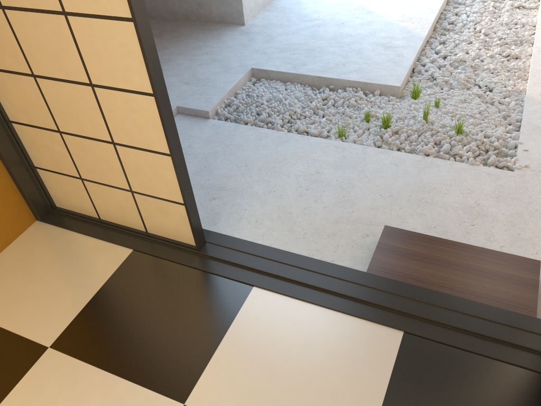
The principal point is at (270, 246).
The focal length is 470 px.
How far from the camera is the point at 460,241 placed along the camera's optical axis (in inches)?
92.0

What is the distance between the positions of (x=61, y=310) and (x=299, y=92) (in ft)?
7.89

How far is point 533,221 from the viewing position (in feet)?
7.86

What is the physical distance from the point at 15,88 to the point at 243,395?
1593mm

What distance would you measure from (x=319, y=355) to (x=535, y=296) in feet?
3.13

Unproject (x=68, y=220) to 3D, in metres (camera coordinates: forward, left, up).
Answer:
(2.49, 1.08, 0.14)

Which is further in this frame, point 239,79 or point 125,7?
point 239,79

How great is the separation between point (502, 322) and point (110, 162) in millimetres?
1764

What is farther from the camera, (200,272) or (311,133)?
(311,133)

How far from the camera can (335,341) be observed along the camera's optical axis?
184 cm

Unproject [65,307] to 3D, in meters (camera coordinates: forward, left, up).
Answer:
(2.08, 0.91, -0.27)

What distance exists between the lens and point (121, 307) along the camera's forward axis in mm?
2049

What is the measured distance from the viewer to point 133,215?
229 cm

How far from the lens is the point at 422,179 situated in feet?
8.86

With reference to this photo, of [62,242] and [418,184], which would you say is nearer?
[62,242]

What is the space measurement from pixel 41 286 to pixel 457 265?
1914 mm

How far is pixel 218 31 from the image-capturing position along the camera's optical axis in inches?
170

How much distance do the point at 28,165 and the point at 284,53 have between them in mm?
2378

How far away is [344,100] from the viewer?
342cm

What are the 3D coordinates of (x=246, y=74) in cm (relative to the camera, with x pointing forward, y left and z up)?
(370, 19, 137)

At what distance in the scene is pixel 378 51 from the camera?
377 centimetres

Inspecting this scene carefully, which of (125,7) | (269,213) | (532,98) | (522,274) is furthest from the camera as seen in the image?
(532,98)

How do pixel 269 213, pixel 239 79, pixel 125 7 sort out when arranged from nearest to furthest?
pixel 125 7 < pixel 269 213 < pixel 239 79
